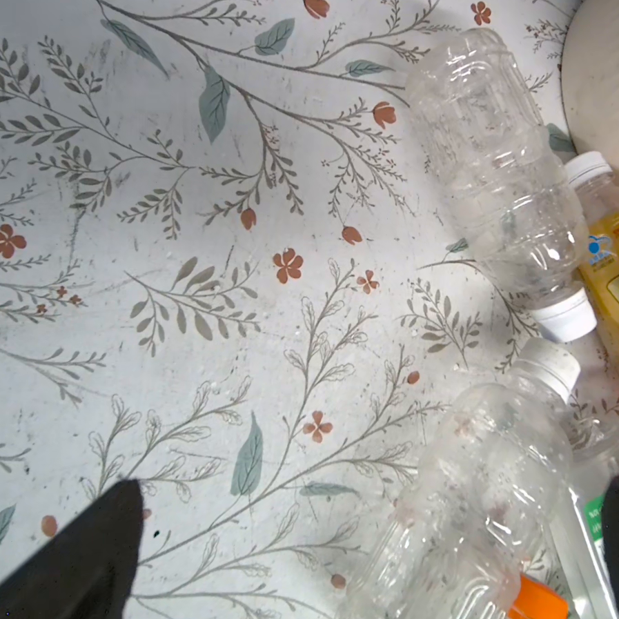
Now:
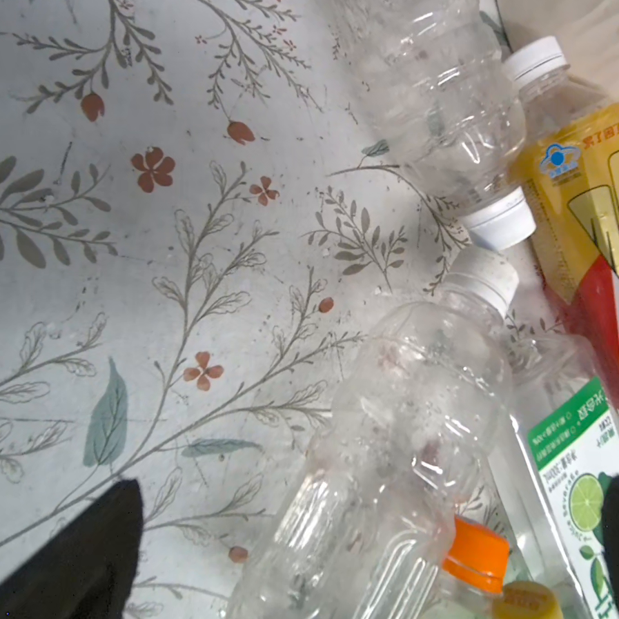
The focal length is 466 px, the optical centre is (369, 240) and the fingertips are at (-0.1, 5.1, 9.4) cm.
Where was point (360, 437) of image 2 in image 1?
[439, 493]
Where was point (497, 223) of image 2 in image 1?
[563, 319]
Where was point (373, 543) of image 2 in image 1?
[454, 584]
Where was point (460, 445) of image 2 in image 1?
[526, 511]
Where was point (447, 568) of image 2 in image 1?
[512, 616]
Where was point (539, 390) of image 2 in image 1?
[598, 468]
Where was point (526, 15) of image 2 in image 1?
[591, 130]
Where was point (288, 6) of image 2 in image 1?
[390, 132]
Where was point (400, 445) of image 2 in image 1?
[474, 505]
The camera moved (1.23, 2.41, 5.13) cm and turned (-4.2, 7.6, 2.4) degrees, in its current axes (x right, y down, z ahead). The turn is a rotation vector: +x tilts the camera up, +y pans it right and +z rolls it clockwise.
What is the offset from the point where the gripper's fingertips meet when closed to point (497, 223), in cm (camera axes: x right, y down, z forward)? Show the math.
In image 1: (563, 319)
Lens distortion: small, but non-square pixels can throw off triangulation
Depth: about 21.1 cm
Right of the camera = (x - centre x) * depth / focal length = (497 - 369) * 21.1 / 466 = 5.8 cm
Down from the camera = (y - centre y) * depth / focal length = (223 - 240) * 21.1 / 466 = -0.8 cm
From the fingertips = (right, down, depth) - fingertips = (5.8, -0.8, 21.1) - (-0.1, 5.1, 9.4) = (5.9, -5.9, 11.7) cm
Is that point where the fingertips would close? no
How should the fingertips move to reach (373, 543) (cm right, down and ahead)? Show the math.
In image 1: (454, 584)
Lens distortion: small
With the camera's turn undone = (454, 584) rotated by (4.2, -7.6, -2.4) degrees = (401, 527)
Shift in x = 401 - 373 = 28 px
Pixels from centre = 401 - 369 = 32 px
Depth = (focal length * move right - pixels from centre * move ahead) / shift = (466 * 1.23 - 32 * 5.13) / 28 = (573.18 - 164.16) / 28 = 409.02 / 28 = 14.6 cm
Right of the camera: about 0.1 cm
Down from the camera: about 8.9 cm
From the fingertips = (right, down, depth) - fingertips = (0.1, 8.9, 14.6) - (-0.1, 5.1, 9.4) = (0.2, 3.8, 5.2) cm
Is that point where the fingertips would close? no
